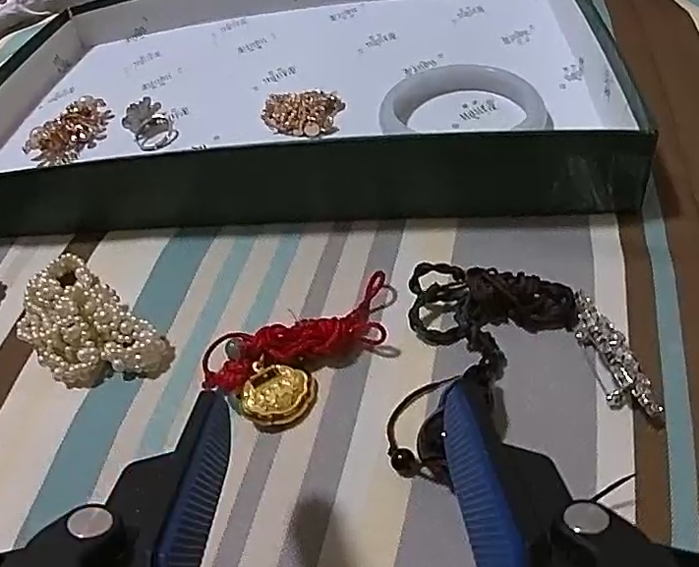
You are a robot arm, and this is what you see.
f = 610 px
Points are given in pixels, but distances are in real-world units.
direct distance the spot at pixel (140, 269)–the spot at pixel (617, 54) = 20 centimetres
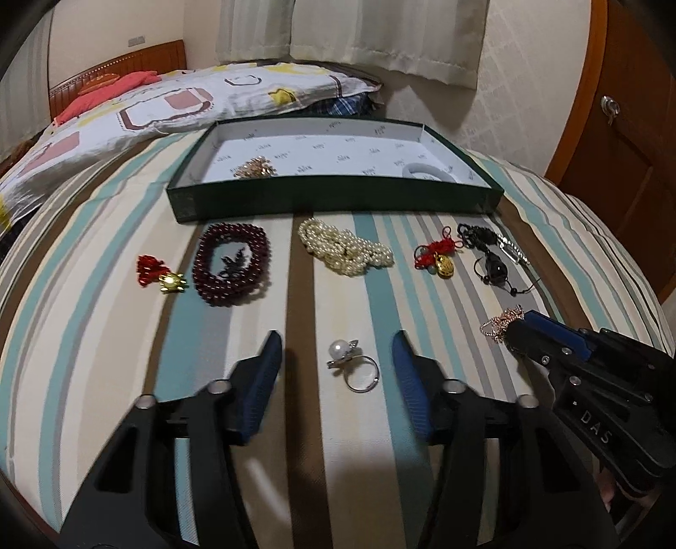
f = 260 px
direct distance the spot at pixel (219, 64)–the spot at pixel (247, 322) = 197 centimetres
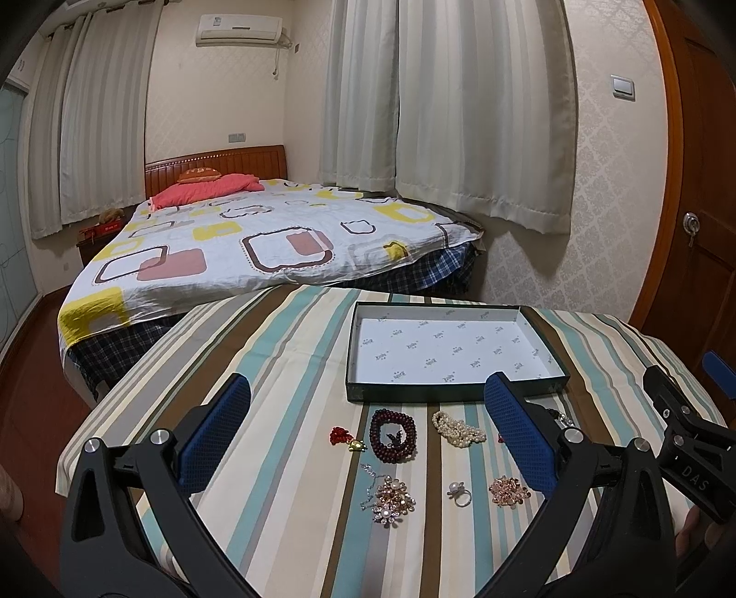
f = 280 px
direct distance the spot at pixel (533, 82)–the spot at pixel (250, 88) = 251 centimetres
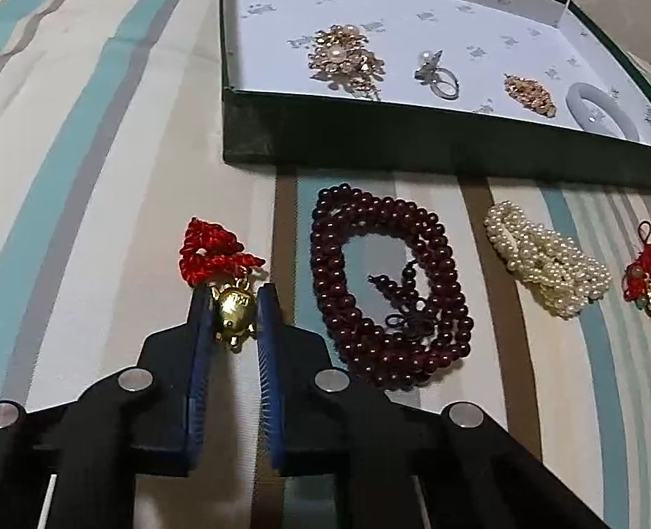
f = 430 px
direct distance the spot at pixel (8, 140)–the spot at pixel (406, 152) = 16 centimetres
